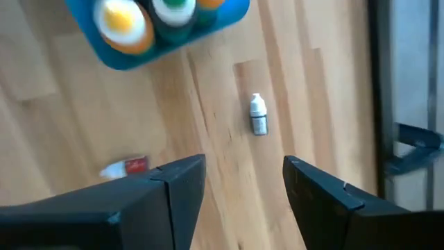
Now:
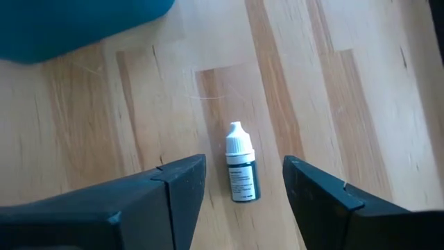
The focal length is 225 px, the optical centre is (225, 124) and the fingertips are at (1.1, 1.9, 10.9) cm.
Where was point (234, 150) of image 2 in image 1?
[255, 109]
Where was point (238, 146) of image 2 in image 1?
[257, 107]
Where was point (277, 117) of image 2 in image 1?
[276, 90]
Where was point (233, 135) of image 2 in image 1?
[254, 101]
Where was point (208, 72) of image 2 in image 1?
[240, 65]
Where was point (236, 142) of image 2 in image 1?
[256, 105]
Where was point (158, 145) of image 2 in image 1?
[212, 106]
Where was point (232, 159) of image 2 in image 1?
[253, 114]
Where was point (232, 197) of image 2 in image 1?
[253, 133]
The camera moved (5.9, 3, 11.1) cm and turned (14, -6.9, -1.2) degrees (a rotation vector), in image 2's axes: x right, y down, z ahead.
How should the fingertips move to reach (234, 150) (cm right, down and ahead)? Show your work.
Same point in image 1: (255, 109)
Lens distortion: small
Corrected for the turn = (255, 109) rotated by (-14, 6.9, 1.2) degrees = (284, 166)
Disparity in x = 284 − 234 = 50 px
Pixels from centre = 284 − 225 = 59 px
Depth = (focal length × move right − pixels from centre × move ahead) ÷ disparity = (225 × 5.9 − 59 × 11.1) ÷ 50 = (1327.5 − 654.9) ÷ 50 = 672.6 ÷ 50 = 13.5 cm
Right of the camera = (x − centre x) × depth ÷ focal length = (234 − 225) × 13.5 ÷ 225 = 0.5 cm
Down from the camera = (y − centre y) × depth ÷ focal length = (150 − 124) × 13.5 ÷ 225 = 1.6 cm
From the fingertips = (right, down, depth) − fingertips = (0.5, 1.6, 13.5) − (1.1, 1.9, 10.9) = (-0.6, -0.3, 2.6) cm
Would the fingertips close on that exact spot? no
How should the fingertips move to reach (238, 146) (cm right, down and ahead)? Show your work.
Same point in image 1: (257, 107)
Lens distortion: small
Corrected for the turn = (257, 107) rotated by (-14, 6.9, 1.2) degrees = (286, 164)
Disparity in x = 286 − 238 = 48 px
Pixels from centre = 286 − 225 = 61 px
Depth = (focal length × move right − pixels from centre × move ahead) ÷ disparity = (225 × 5.9 − 61 × 11.1) ÷ 48 = (1327.5 − 677.1) ÷ 48 = 650.4 ÷ 48 = 13.5 cm
Right of the camera = (x − centre x) × depth ÷ focal length = (238 − 225) × 13.5 ÷ 225 = 0.8 cm
Down from the camera = (y − centre y) × depth ÷ focal length = (146 − 124) × 13.5 ÷ 225 = 1.3 cm
From the fingertips = (right, down, depth) − fingertips = (0.8, 1.3, 13.5) − (1.1, 1.9, 10.9) = (-0.3, -0.6, 2.6) cm
Would the fingertips close on that exact spot? no
